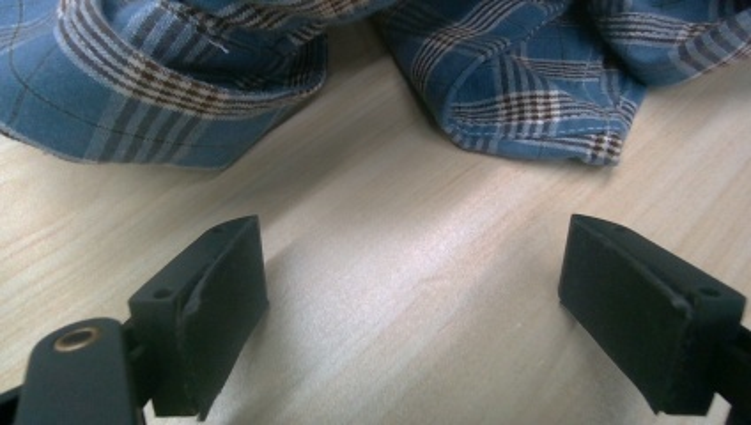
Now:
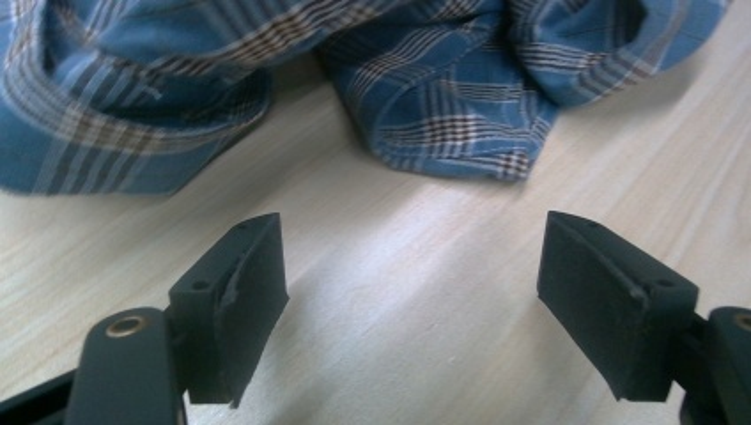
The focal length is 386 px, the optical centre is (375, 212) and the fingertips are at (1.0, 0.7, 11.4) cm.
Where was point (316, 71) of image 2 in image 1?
[373, 44]
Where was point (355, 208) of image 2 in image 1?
[423, 190]
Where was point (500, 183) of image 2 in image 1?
[585, 168]
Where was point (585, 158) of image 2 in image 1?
[679, 143]
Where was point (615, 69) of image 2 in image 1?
[727, 40]
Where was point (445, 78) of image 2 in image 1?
[515, 54]
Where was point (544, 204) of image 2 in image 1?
[635, 192]
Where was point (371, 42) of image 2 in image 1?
[437, 12]
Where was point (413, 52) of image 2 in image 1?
[484, 23]
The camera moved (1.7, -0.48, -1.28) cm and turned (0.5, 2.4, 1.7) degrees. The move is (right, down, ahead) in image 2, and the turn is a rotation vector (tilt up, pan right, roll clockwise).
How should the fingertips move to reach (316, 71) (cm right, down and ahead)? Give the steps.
In image 1: (373, 44)
Lens distortion: small
Corrected for the turn = (373, 44) rotated by (-0.5, -2.4, -1.7) degrees = (352, 48)
Disparity in x = 352 - 316 = 36 px
Pixels from centre = 352 - 375 = -23 px
Depth = (focal length * move right - pixels from centre * move ahead) / disparity = (386 * 1.7 - (-23) * (-1.28)) / 36 = (656.2 - 29.44) / 36 = 626.76 / 36 = 17.4 cm
Right of the camera = (x - centre x) * depth / focal length = (316 - 375) * 17.4 / 386 = -2.7 cm
Down from the camera = (y - centre y) * depth / focal length = (71 - 212) * 17.4 / 386 = -6.4 cm
Offset = (right, down, depth) - fingertips = (-2.7, -6.4, 17.4) - (1.0, 0.7, 11.4) = (-3.7, -7.1, 6.0) cm
Would closing now pinch that exact spot? no
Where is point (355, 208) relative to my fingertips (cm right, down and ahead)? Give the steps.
In image 1: (423, 190)
Lens distortion: small
Corrected for the turn = (423, 190) rotated by (-0.5, -2.4, -1.7) degrees = (406, 192)
Disparity in x = 406 - 355 = 51 px
Pixels from centre = 406 - 375 = 31 px
Depth = (focal length * move right - pixels from centre * move ahead) / disparity = (386 * 1.7 - 31 * (-1.28)) / 51 = (656.2 - (-39.68)) / 51 = 695.88 / 51 = 13.6 cm
Right of the camera = (x - centre x) * depth / focal length = (355 - 375) * 13.6 / 386 = -0.7 cm
Down from the camera = (y - centre y) * depth / focal length = (208 - 212) * 13.6 / 386 = -0.1 cm
Offset = (right, down, depth) - fingertips = (-0.7, -0.1, 13.6) - (1.0, 0.7, 11.4) = (-1.7, -0.8, 2.2) cm
Would closing now pinch that exact spot? no
